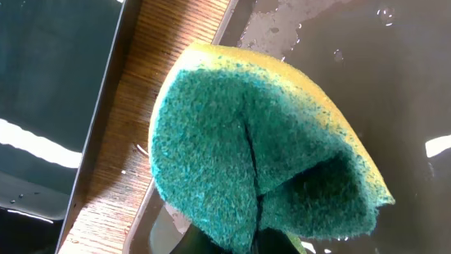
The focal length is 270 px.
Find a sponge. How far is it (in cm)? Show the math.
Position in the image: (263, 165)
Opposite edges: (165, 80), (352, 235)
Span in pixels = sqrt((352 - 165)**2 + (235 - 80)**2) = 243 px
Actual span ~ 6.5 cm
Depth = focal length * actual span / span in pixels = 270 * 6.5 / 243 = 7.2 cm
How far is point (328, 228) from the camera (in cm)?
7.2
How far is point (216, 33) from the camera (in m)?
0.152
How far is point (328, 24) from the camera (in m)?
0.153
